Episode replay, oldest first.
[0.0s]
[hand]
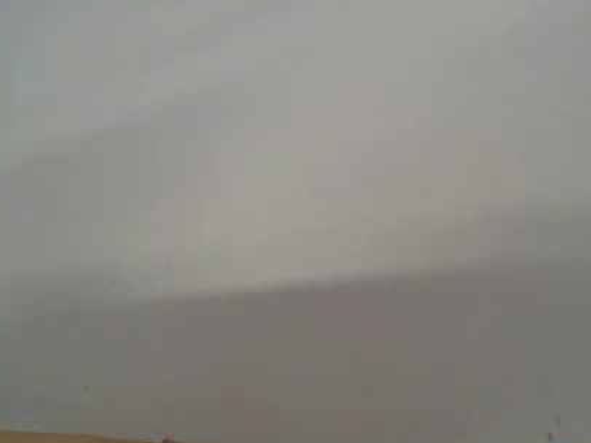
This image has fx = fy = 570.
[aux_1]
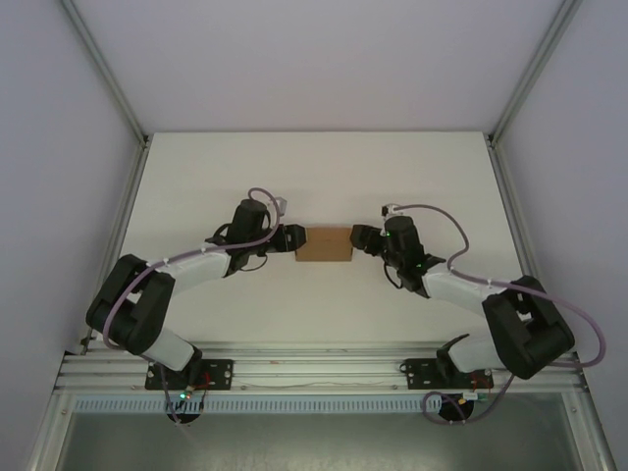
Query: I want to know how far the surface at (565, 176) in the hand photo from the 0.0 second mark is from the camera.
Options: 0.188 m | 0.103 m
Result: 0.188 m
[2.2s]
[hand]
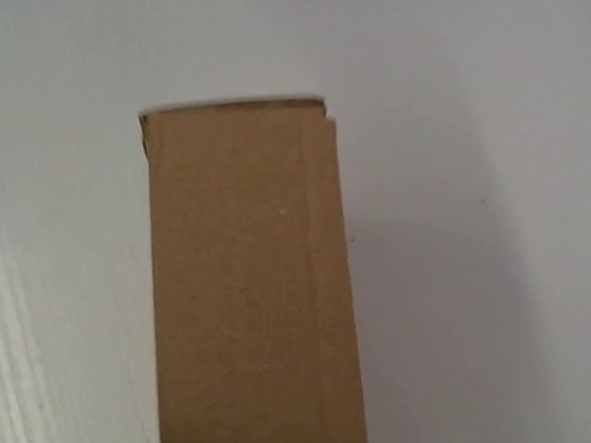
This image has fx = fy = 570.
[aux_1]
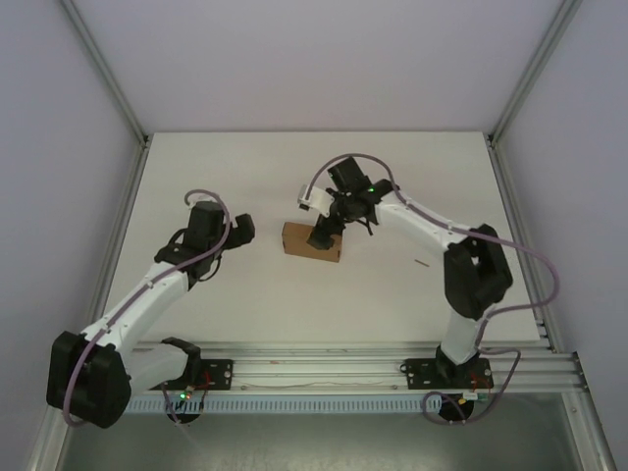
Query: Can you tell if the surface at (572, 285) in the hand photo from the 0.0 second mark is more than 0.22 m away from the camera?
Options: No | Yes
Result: No
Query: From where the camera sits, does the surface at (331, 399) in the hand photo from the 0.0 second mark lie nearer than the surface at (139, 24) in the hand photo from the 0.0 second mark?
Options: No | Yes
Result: Yes
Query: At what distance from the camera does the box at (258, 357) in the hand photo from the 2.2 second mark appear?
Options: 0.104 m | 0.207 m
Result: 0.104 m
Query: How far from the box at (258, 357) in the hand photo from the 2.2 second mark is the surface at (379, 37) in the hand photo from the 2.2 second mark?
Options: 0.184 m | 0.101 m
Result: 0.184 m
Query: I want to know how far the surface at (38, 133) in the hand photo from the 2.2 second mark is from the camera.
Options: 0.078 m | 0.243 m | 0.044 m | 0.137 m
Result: 0.243 m
